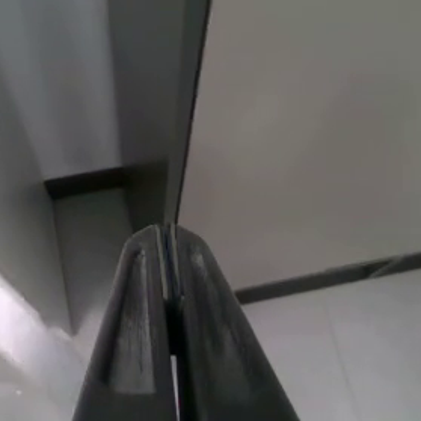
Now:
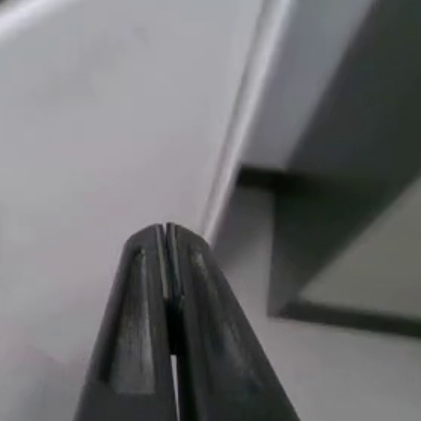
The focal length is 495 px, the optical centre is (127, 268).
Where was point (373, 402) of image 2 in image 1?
[276, 377]
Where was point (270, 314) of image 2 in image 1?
hidden
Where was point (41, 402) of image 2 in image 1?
out of view
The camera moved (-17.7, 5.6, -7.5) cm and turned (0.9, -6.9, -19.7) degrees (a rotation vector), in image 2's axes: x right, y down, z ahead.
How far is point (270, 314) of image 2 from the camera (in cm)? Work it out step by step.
In image 1: hidden, so can't triangulate
Estimated depth ≈ 100.3 cm
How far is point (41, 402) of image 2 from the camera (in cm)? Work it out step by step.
In image 1: out of view, so can't triangulate
Estimated depth ≈ 101.6 cm
